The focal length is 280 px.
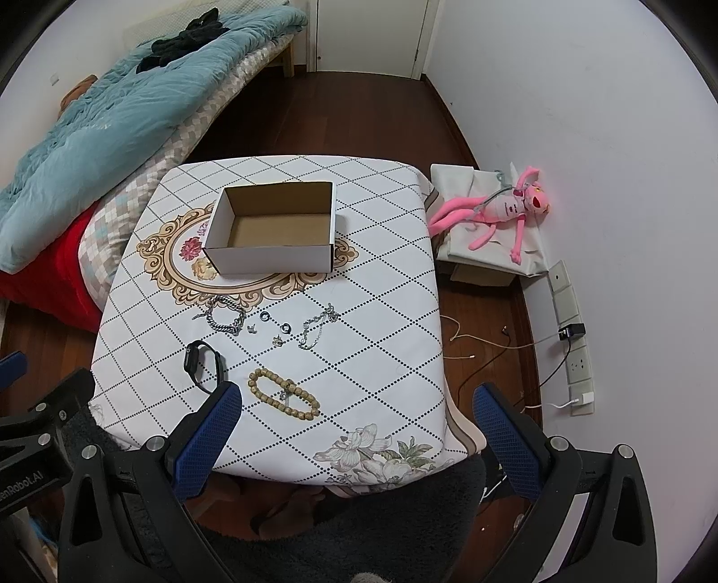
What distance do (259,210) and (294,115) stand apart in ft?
4.201

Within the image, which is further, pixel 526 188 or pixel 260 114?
pixel 260 114

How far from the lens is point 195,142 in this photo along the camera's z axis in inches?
23.20

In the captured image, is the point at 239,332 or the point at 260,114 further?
the point at 260,114

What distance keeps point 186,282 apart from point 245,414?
221mm

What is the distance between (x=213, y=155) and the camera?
1106mm

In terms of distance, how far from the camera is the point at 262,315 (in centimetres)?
36.3

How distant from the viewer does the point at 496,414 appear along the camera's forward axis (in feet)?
0.284

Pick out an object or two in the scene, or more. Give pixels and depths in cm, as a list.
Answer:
- pink plush toy (503, 209): 73.8 cm
- floor (476, 345): 83.0 cm

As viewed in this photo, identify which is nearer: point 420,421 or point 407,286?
point 420,421

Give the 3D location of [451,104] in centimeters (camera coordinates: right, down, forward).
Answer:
(57.1, -121.0, 127.7)

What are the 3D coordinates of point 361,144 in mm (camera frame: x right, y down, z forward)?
(22, -788, 1198)

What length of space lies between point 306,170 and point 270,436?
18.08 inches

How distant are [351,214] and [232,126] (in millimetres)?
1357

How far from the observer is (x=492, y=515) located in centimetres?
64.9

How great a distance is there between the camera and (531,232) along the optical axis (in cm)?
72.4

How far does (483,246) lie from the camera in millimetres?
753

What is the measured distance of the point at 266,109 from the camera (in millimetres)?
1310
